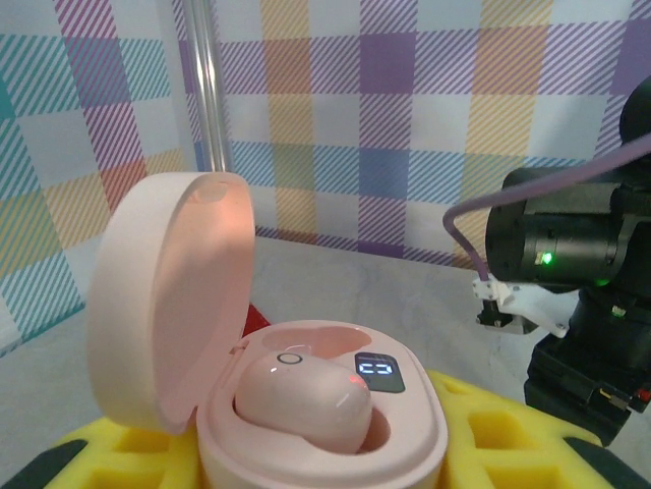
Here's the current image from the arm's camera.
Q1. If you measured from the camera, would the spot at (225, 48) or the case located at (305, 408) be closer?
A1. the case located at (305, 408)

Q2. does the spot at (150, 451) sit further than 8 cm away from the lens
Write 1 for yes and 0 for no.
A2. 0

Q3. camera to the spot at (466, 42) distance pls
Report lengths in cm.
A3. 57.3 cm

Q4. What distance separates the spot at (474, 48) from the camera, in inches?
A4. 22.5 in

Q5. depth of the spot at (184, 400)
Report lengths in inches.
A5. 2.4 in

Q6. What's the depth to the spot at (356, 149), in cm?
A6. 70.3 cm

